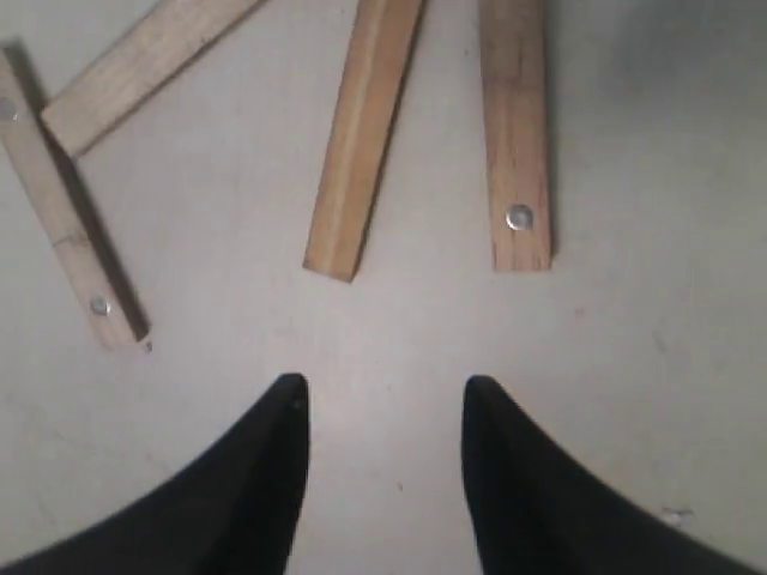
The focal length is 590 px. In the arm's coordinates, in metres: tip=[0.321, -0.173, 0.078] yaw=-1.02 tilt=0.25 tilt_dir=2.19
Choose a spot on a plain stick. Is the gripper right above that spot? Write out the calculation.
Plain stick: at (366, 133)
Where the gripper would land: (449, 263)
Offset right in the picture ≈ -0.028 m
Offset up in the picture ≈ 0.043 m
Picture right, in the arm's axes = (cos(yaw), sin(yaw)) = (cos(-1.02), sin(-1.02)) = (0.523, -0.852)
Picture up, in the arm's axes = (-sin(yaw), cos(yaw)) = (0.852, 0.523)
Move = offset right × picture right + offset up × picture up = -0.028 × (0.523, -0.852) + 0.043 × (0.852, 0.523) = (0.022, 0.046) m
Goal = tip + move = (0.321, -0.173) + (0.022, 0.046) = (0.343, -0.127) m
Distance to move = √(0.022² + 0.046²) = 0.051 m
Lined up (within 0.02 m)? 0.051 ≥ 0.02, so no
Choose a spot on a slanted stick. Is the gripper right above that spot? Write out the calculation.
Slanted stick: at (145, 61)
Where the gripper would land: (449, 263)
Offset right in the picture ≈ -0.101 m
Offset up in the picture ≈ 0.063 m
Picture right, in the arm's axes = (cos(yaw), sin(yaw)) = (cos(-1.02), sin(-1.02)) = (0.523, -0.852)
Picture up, in the arm's axes = (-sin(yaw), cos(yaw)) = (0.852, 0.523)
Move = offset right × picture right + offset up × picture up = -0.101 × (0.523, -0.852) + 0.063 × (0.852, 0.523) = (0.001, 0.119) m
Goal = tip + move = (0.321, -0.173) + (0.001, 0.119) = (0.322, -0.054) m
Distance to move = √(0.001² + 0.119²) = 0.119 m
Lined up (within 0.02 m)? 0.119 ≥ 0.02, so no
